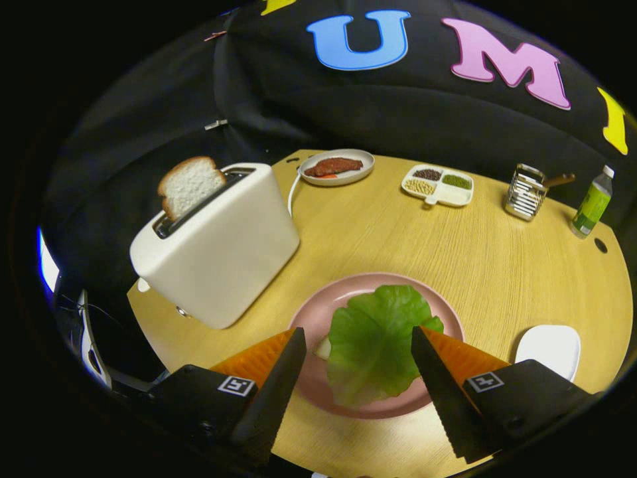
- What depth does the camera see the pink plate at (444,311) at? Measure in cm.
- 20.1 cm from the camera.
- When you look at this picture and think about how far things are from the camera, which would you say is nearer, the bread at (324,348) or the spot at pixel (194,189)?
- the bread at (324,348)
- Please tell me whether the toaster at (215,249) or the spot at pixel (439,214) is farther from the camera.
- The spot at pixel (439,214) is the farther one.
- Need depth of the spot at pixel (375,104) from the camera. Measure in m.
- 0.504 m or so.
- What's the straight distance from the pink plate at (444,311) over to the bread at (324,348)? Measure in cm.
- roughly 14.1 cm
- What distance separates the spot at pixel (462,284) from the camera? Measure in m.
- Roughly 0.242 m from the viewpoint.
